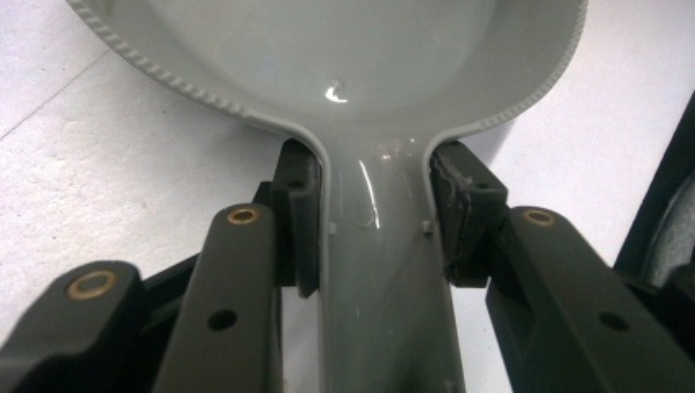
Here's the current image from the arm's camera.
[request] Between the dustpan handle at (381, 271) and the spot at (286, 297), which is further from where the shot was taken?
[reply] The spot at (286, 297).
[request] Between the spot at (131, 100) and the spot at (177, 293), which is further from where the shot was taken?
[reply] The spot at (131, 100).
[request] Between the spot at (92, 184) and the spot at (274, 290), which is further from where the shot was taken?
[reply] The spot at (92, 184).
